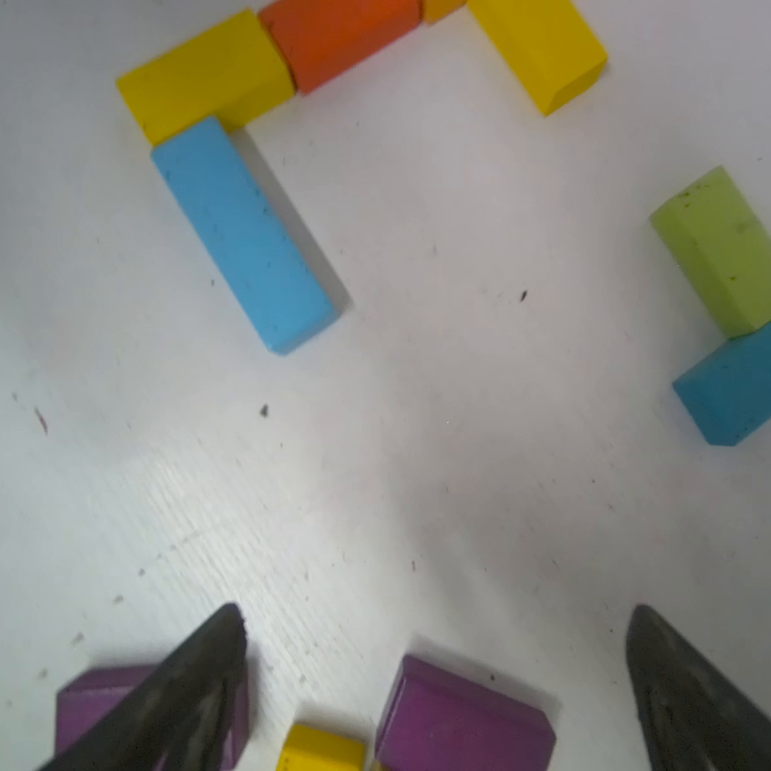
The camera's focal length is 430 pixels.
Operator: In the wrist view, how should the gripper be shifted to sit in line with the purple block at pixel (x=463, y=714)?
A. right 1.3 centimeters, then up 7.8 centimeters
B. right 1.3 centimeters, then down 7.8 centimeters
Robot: B
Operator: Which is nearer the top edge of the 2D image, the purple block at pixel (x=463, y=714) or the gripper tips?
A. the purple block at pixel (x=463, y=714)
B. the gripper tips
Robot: B
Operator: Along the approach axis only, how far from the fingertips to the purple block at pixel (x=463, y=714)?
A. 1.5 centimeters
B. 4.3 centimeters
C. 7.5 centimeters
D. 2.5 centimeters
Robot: D
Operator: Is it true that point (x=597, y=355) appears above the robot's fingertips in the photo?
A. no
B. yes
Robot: B
